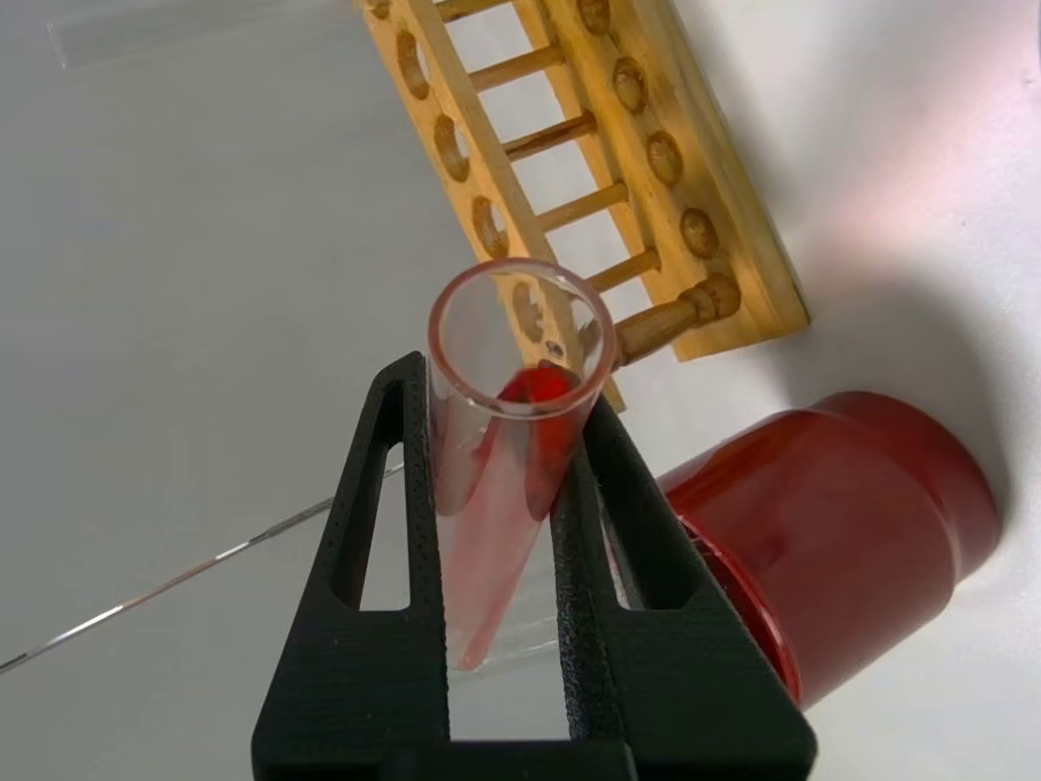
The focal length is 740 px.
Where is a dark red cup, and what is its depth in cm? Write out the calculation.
Location: (844, 518)
Edges: (778, 413), (916, 629)
Span in pixels = sqrt((916 - 778)^2 + (629 - 413)^2) = 256 px
Actual span ≈ 7.3 cm
Distance = focal length * actual span / span in pixels = 740 * 7.3 / 256 = 21.1 cm
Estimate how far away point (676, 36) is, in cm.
24.6
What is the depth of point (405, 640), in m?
0.08
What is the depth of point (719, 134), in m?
0.25
